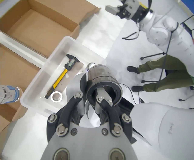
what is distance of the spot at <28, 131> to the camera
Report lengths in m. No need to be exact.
0.29 meters
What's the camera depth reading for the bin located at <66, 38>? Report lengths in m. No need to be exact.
0.28 meters
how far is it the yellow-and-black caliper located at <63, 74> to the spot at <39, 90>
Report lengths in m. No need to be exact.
0.12 meters
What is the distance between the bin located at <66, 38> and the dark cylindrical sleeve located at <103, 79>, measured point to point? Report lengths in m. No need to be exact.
0.27 meters
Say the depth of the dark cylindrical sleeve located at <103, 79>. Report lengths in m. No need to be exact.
0.11 meters
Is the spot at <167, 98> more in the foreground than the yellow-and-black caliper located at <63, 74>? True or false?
False
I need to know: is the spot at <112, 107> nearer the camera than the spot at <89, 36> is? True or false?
True
